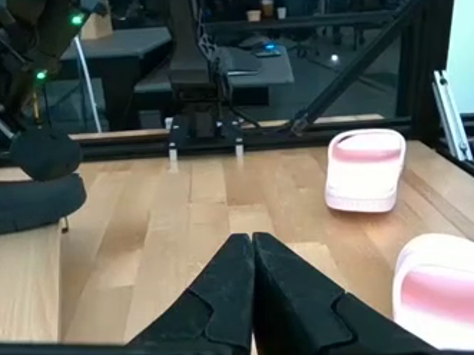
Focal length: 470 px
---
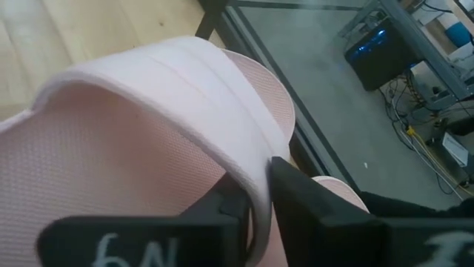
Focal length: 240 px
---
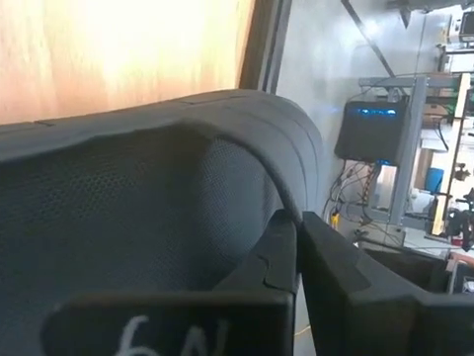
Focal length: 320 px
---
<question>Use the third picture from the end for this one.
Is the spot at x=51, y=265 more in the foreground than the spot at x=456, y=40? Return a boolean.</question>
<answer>true</answer>
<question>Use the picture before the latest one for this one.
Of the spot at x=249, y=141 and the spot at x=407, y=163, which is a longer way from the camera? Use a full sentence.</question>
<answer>Of the spot at x=249, y=141 and the spot at x=407, y=163, the one sitting further away is the spot at x=407, y=163.</answer>
